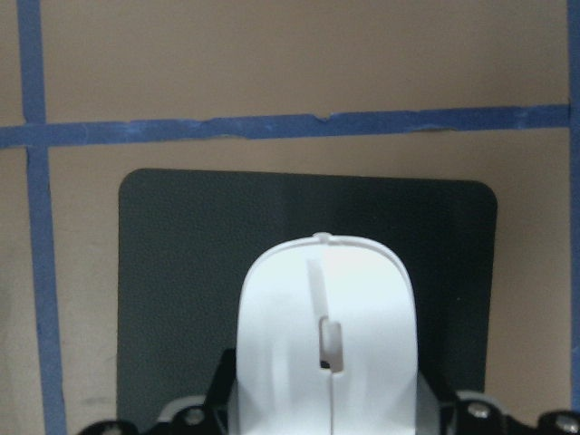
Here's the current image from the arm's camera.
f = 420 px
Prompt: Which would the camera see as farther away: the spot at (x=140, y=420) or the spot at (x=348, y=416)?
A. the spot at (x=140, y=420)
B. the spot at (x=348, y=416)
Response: A

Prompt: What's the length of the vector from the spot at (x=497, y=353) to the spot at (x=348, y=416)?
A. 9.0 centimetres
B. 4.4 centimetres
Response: A

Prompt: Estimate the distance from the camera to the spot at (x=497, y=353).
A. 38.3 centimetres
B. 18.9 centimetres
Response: B

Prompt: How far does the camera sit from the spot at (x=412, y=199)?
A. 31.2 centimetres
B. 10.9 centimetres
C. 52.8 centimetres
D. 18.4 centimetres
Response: D

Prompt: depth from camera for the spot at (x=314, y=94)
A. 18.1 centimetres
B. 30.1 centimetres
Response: A

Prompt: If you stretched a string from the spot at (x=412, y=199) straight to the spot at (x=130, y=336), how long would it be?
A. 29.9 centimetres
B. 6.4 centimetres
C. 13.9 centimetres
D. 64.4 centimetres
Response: C

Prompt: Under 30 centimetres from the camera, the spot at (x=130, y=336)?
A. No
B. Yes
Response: B

